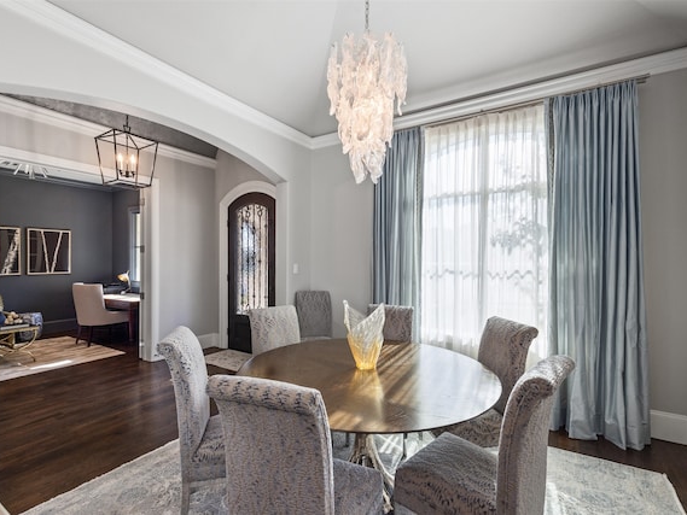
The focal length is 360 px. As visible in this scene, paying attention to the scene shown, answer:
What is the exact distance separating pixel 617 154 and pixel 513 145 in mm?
759

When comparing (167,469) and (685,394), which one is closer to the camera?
(167,469)

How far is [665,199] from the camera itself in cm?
277

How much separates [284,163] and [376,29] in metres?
1.65

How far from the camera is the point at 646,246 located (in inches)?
111

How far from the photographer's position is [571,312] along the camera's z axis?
9.54 ft

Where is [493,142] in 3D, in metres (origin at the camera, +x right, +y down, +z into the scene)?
(1.38, -1.06, 3.34)

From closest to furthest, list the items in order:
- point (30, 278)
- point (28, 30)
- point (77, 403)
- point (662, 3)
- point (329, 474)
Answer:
point (329, 474), point (28, 30), point (662, 3), point (77, 403), point (30, 278)

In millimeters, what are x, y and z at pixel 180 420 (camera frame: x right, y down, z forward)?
(-801, 800, 1733)

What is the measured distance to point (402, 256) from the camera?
3.75 m

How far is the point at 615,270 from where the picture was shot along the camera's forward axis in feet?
9.09

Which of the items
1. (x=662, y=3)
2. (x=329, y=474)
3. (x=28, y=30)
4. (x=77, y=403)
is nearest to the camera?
(x=329, y=474)

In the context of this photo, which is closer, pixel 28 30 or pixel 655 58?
pixel 28 30

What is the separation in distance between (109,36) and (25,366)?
14.2 ft

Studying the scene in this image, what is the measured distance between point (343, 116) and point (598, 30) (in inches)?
85.9

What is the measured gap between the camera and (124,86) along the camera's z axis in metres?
2.57

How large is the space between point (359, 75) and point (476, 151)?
5.49 feet

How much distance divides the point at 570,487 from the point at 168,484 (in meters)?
2.46

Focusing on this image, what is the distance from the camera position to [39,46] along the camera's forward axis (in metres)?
2.15

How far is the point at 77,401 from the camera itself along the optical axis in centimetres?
341

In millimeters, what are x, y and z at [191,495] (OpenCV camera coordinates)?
(-835, 1303, 1935)

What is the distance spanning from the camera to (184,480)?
1751mm

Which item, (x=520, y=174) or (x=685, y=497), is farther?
(x=520, y=174)
